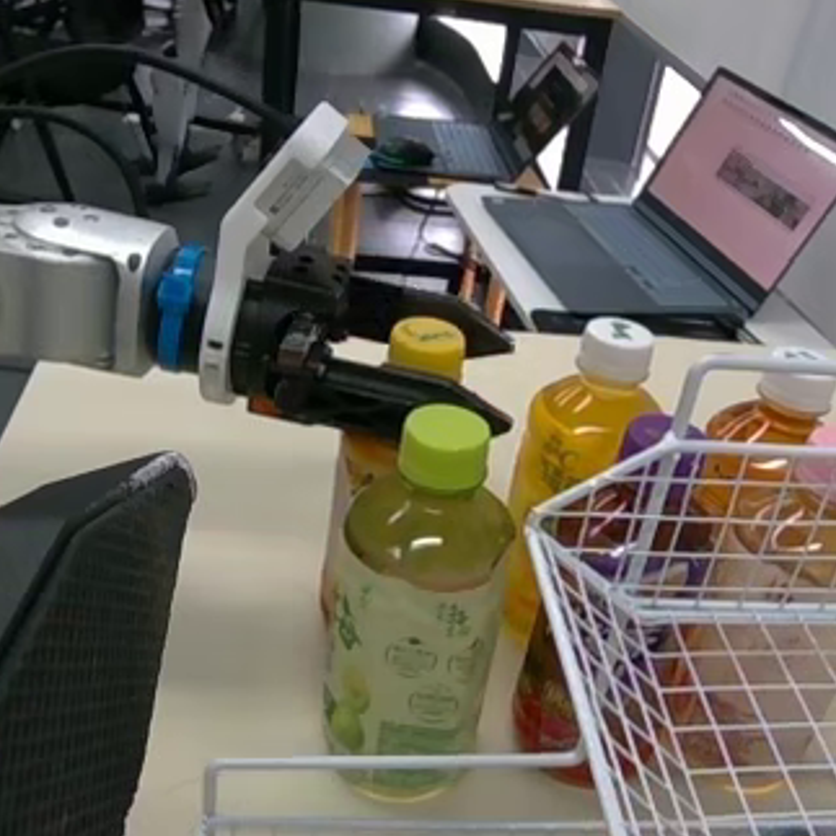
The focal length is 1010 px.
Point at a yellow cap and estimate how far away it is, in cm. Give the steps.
Location: (425, 345)
Endpoints: (393, 337), (463, 353)
Span in pixels = sqrt((463 - 393)**2 + (353 - 337)**2) = 72 px
Real span ~ 2.9 cm
Distance = focal length * real span / span in pixels = 1010 * 2.9 / 72 = 40.7 cm
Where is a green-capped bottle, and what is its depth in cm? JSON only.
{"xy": [425, 534], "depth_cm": 35.0}
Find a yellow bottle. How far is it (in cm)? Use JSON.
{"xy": [581, 412], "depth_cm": 43.2}
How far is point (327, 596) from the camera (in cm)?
45.8
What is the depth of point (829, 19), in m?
1.348
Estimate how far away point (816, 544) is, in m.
0.372
